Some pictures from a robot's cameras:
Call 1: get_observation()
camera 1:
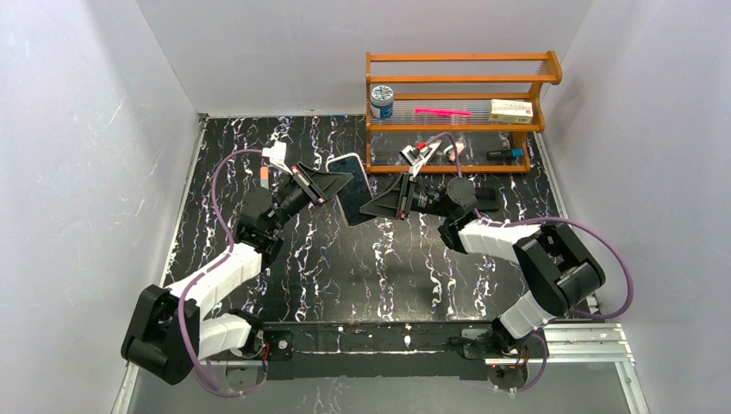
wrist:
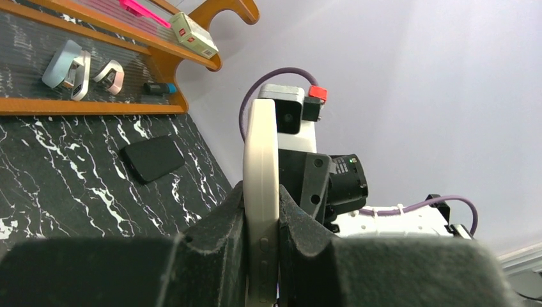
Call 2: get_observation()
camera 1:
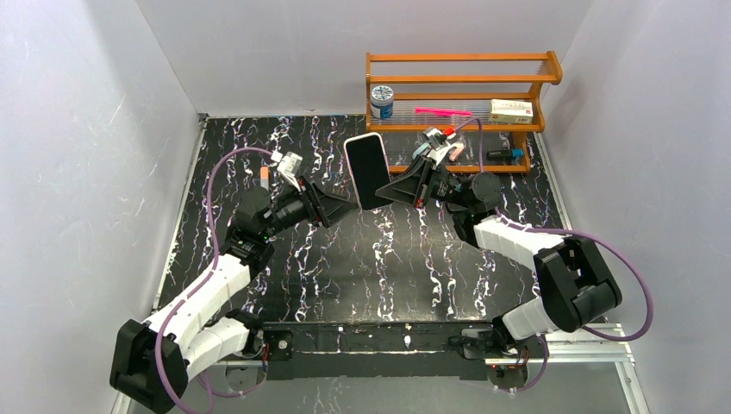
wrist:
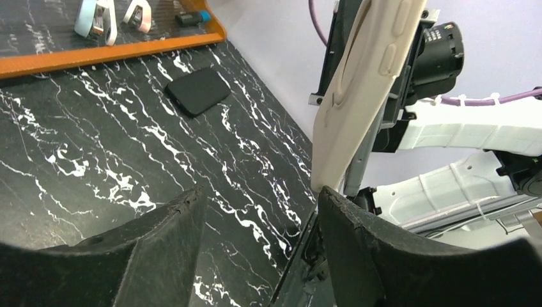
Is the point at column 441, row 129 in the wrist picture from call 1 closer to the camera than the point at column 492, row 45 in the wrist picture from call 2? No
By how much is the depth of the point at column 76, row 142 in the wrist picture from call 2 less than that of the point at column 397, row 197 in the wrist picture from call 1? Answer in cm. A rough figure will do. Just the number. 40
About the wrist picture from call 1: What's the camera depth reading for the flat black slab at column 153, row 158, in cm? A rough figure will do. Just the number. 54
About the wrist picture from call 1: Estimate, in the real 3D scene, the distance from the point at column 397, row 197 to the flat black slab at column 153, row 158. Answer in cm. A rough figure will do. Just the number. 61
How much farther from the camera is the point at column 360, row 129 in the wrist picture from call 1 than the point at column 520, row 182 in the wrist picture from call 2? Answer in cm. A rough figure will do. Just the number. 35
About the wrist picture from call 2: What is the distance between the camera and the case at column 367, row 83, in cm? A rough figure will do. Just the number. 11
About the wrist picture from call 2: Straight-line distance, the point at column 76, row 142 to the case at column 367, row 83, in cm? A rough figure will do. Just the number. 36
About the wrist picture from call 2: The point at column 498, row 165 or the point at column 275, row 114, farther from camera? point at column 275, row 114
